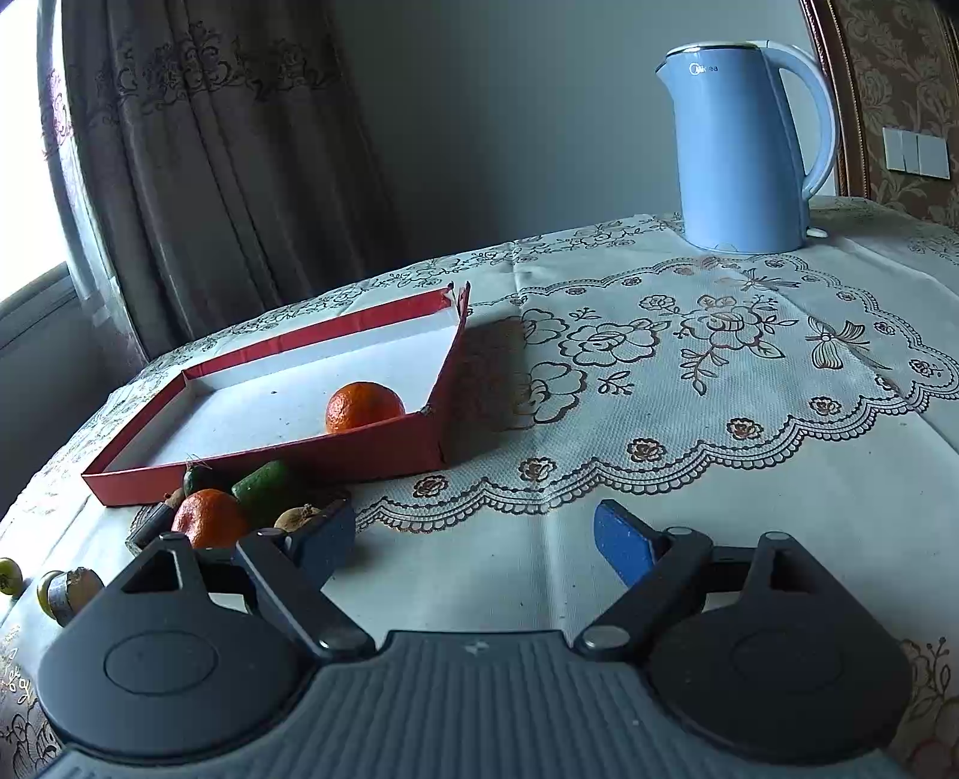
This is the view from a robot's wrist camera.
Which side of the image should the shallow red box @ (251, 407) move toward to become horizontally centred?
Right

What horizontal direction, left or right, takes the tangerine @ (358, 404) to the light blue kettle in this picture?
Right

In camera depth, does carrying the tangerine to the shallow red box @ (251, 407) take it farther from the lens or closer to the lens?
Farther

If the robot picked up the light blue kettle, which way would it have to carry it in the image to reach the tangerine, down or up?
Down

